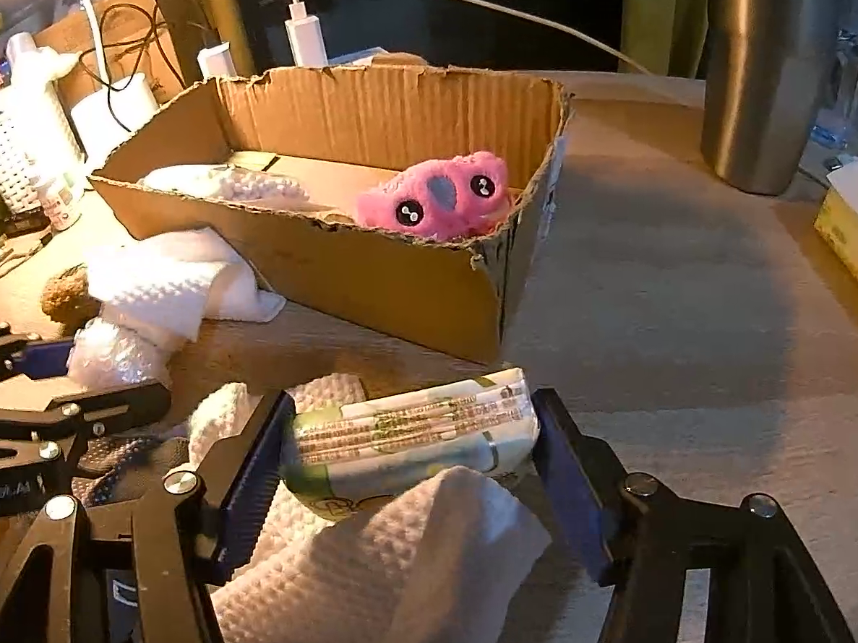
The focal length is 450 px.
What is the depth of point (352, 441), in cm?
10.1
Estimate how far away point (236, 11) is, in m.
0.450
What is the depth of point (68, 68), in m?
0.332
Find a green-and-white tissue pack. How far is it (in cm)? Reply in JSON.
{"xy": [349, 459], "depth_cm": 9.8}
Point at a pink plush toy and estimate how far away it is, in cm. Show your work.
Location: (453, 198)
Endpoints: (355, 214), (506, 189)
Size in the image = sqrt((506 - 355)^2 + (214 - 189)^2) = 153 px
Real size ≈ 7.0 cm
Depth = focal length * real size / size in the image = 450 * 7.0 / 153 = 20.6 cm
